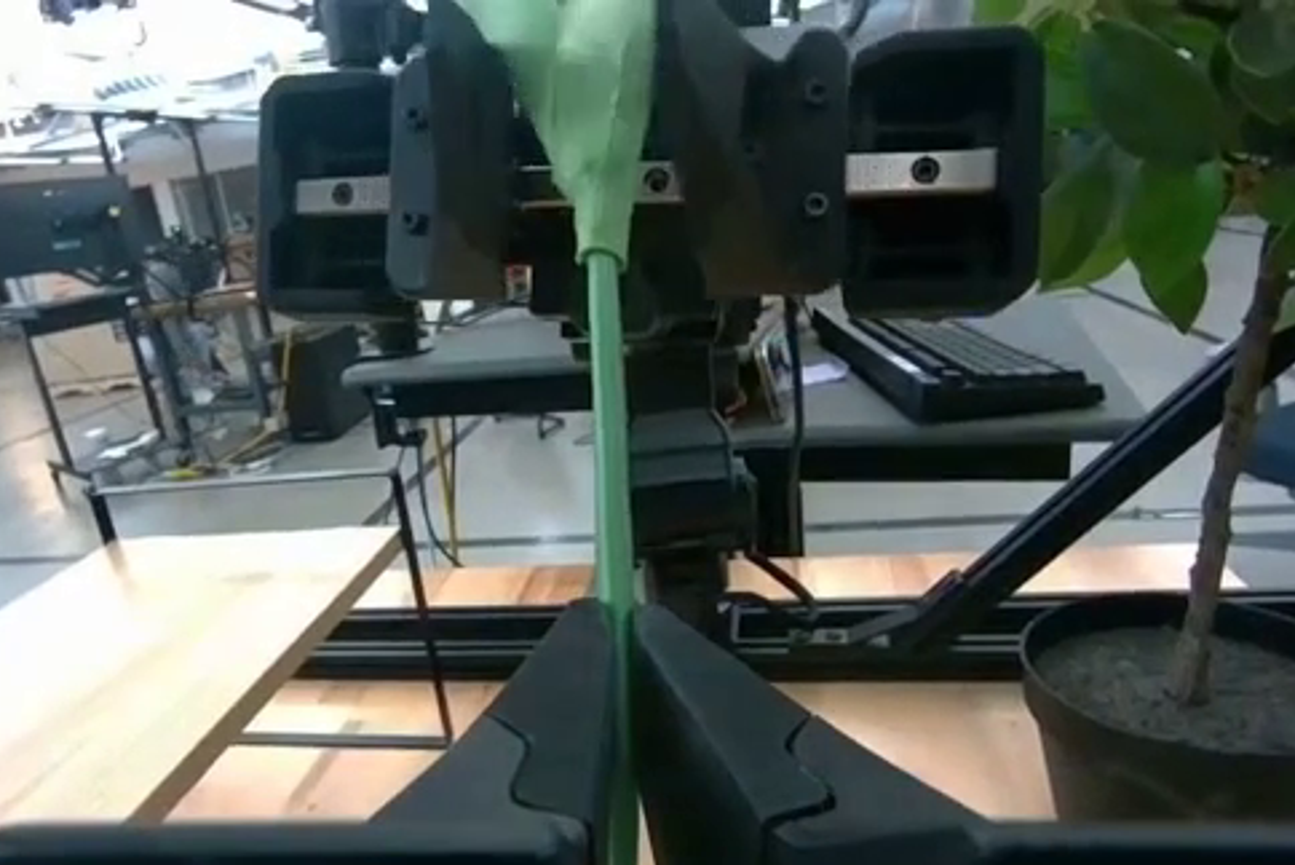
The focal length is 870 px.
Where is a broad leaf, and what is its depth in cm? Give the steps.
Position in the image: (1143, 81)
Edges: (1078, 46), (1215, 148)
Apparent span = sqrt((1215 - 1078)^2 + (148 - 46)^2) = 171 px
True span: about 4.6 cm
Depth = focal length * true span / apparent span = 870 * 4.6 / 171 = 23.4 cm
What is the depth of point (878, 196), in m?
0.195
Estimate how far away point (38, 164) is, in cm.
421.4
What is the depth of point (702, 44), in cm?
13.4
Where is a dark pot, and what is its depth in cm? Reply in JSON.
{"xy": [1127, 775], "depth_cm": 32.2}
